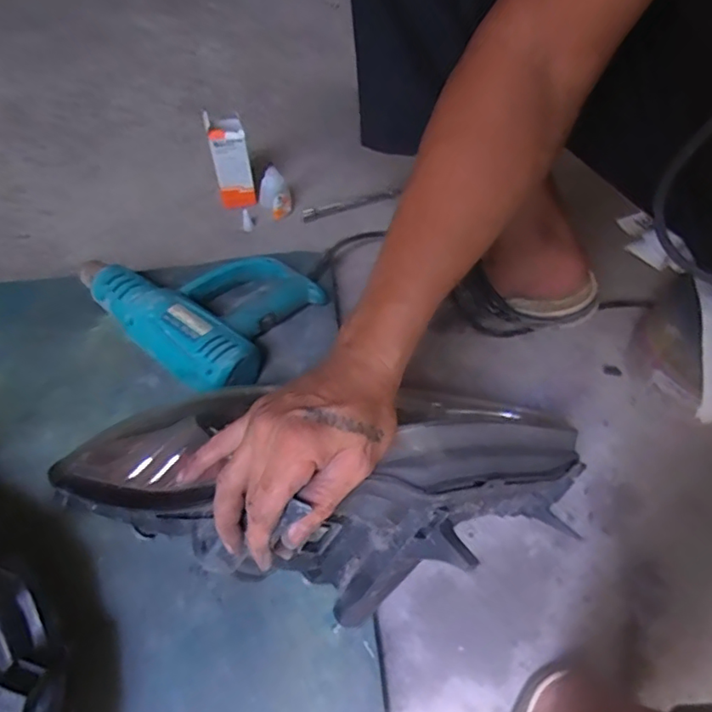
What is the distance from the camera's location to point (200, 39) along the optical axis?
3.254 feet

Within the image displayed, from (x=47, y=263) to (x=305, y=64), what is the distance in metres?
0.593

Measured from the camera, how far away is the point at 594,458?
0.644 meters

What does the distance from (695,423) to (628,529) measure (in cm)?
16.7

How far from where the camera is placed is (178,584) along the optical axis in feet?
1.710

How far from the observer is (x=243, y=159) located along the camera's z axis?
751 millimetres

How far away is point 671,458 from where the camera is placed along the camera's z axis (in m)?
0.647

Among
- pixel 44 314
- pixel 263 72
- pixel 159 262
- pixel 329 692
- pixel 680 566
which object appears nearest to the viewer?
pixel 329 692

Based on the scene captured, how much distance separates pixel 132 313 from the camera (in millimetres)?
599

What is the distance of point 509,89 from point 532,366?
16.64 inches

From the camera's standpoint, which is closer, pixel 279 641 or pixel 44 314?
pixel 279 641

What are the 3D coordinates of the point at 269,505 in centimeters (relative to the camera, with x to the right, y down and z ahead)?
(-4.9, 8.5, 31.8)

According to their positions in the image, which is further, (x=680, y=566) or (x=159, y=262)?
(x=159, y=262)

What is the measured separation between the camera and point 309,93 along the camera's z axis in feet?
3.280

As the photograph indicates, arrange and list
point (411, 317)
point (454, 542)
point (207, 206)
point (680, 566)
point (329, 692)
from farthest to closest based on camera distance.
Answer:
point (207, 206) > point (680, 566) > point (329, 692) > point (454, 542) > point (411, 317)

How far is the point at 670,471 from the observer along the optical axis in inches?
25.14

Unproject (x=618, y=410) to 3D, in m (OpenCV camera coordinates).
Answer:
(0.316, 0.066, 0.678)

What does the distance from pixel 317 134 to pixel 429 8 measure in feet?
1.592

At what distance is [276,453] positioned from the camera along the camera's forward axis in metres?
0.323

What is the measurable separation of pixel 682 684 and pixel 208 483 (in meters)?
0.485

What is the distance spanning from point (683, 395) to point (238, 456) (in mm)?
522

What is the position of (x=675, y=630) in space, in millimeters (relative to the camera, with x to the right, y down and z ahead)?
(310, 267, 549)
